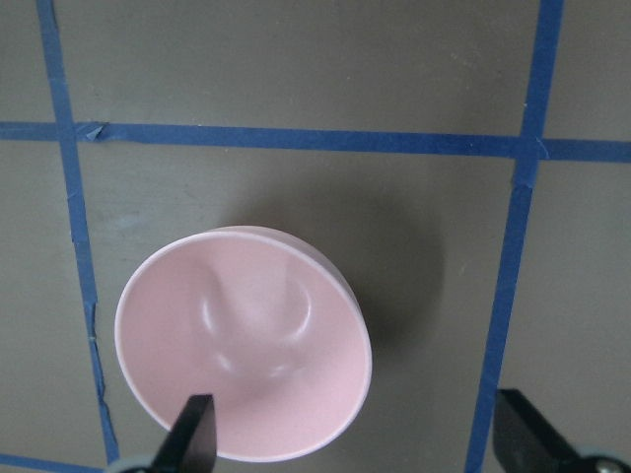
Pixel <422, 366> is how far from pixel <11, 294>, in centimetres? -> 25.1 centimetres
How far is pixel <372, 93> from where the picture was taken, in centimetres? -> 21.4 centimetres
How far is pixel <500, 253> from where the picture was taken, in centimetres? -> 23.0 centimetres
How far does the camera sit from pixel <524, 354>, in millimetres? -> 246 millimetres
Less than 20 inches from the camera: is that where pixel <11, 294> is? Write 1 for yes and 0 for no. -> 1
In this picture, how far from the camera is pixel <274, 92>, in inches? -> 8.7 inches
